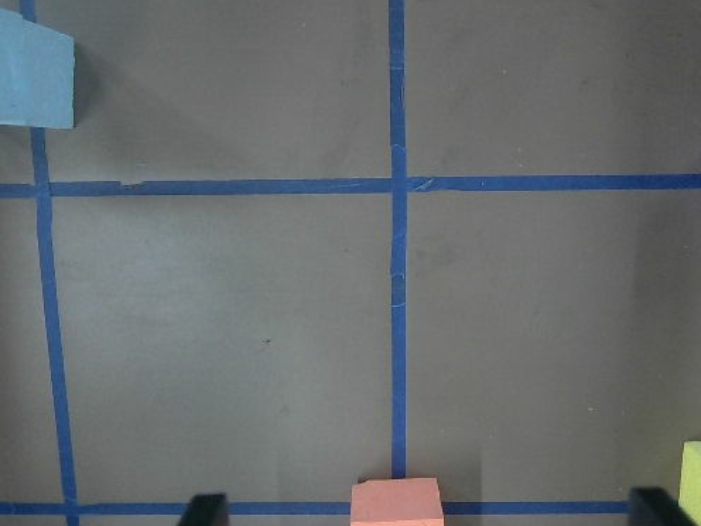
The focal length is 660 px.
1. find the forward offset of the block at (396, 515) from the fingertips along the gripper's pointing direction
26.0 centimeters
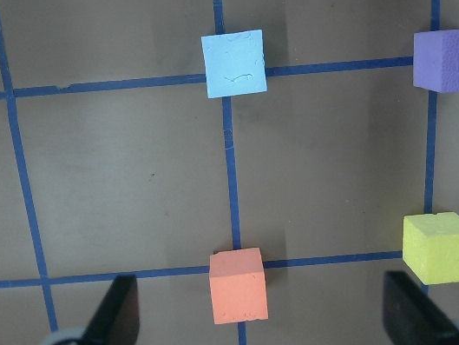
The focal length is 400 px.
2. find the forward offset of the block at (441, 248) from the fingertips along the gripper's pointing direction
27.4 centimeters
